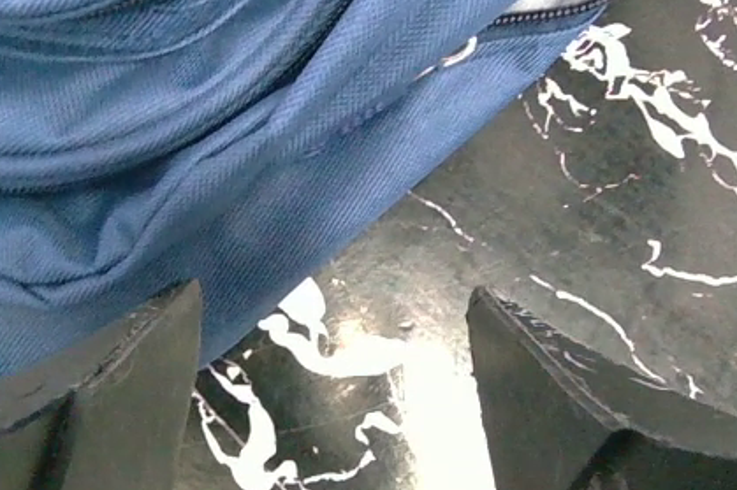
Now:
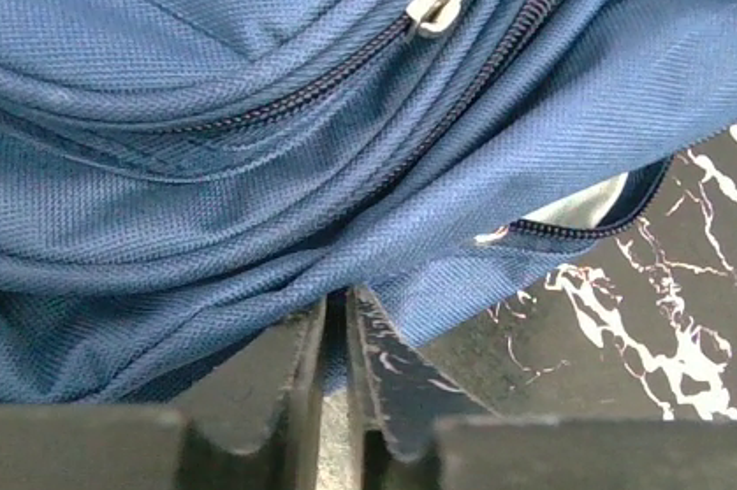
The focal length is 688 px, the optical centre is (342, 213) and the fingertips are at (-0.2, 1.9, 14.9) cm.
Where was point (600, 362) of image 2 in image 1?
[680, 174]
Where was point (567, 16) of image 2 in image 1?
out of view
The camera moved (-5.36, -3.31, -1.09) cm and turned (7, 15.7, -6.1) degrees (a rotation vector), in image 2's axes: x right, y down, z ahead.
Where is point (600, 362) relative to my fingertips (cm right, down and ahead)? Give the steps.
In image 1: (680, 174)
Lens distortion: small
With the camera's turn undone = (680, 174) rotated by (-7, -15.7, 6.1) degrees = (468, 282)
Parallax in x = 468 - 600 = -132 px
Pixels from centre = 468 - 342 = 126 px
Depth = (focal length · move right - pixels from centre · move ahead) / parallax = (688 · (-5.36) - 126 · (-1.09)) / (-132) = (-3687.68 - (-137.34)) / (-132) = -3550.34 / (-132) = 26.9 cm
Right of the camera = (x - centre x) · depth / focal length = (600 - 342) · 26.9 / 688 = 10.1 cm
Down from the camera = (y - centre y) · depth / focal length = (362 - 213) · 26.9 / 688 = 5.8 cm
Offset = (right, down, depth) - fingertips = (10.1, 5.8, 26.9) - (-0.2, 1.9, 14.9) = (10.3, 3.9, 12.0) cm
Is that point where the fingertips would close? no
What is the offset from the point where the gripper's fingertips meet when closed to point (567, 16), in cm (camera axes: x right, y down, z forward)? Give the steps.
In image 1: out of view, so can't triangulate
Depth ≈ 13.8 cm
Right of the camera = (x - centre x) · depth / focal length = (567 - 342) · 13.8 / 688 = 4.5 cm
Down from the camera = (y - centre y) · depth / focal length = (16 - 213) · 13.8 / 688 = -4.0 cm
Offset = (right, down, depth) - fingertips = (4.5, -4.0, 13.8) - (-0.2, 1.9, 14.9) = (4.7, -5.9, -1.1) cm
Is that point where the fingertips would close? no
